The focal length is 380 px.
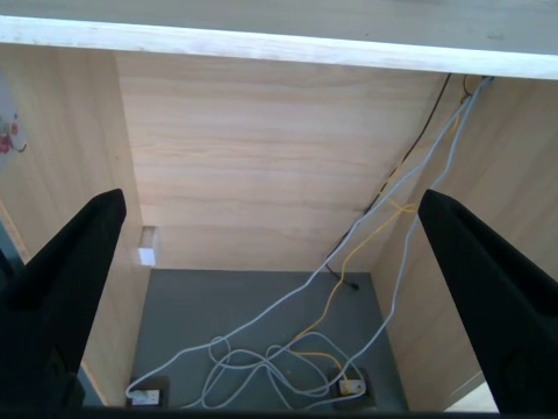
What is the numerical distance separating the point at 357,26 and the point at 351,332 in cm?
103.7

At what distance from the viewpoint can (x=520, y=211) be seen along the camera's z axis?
74.3 cm

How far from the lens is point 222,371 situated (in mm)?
1040

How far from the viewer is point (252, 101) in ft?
2.780

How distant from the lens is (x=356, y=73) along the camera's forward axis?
0.845 m

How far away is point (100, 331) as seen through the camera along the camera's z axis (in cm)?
70.3

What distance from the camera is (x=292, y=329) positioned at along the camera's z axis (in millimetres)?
1144

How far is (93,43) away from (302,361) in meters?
1.022

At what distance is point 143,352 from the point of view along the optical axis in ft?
3.403

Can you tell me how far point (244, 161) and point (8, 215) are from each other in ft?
2.129

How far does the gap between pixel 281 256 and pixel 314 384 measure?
1.233 ft

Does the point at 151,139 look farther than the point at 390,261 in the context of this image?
No

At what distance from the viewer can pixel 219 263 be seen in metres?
1.217

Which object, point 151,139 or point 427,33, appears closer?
point 427,33

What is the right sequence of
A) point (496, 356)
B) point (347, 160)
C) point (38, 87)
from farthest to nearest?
point (347, 160) > point (38, 87) > point (496, 356)

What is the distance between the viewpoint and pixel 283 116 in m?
0.883

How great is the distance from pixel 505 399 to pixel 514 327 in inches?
0.70

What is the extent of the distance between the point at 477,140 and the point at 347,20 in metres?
0.689

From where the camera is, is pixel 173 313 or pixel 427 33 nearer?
pixel 427 33

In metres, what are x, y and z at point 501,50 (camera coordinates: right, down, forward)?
(0.146, -0.104, 0.273)

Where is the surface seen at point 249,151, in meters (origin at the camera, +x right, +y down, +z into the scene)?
(-0.071, -0.134, 0.937)

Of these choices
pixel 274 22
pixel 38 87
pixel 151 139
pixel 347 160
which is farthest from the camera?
pixel 347 160

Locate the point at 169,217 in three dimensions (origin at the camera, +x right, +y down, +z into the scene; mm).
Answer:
(-299, 25, 1049)
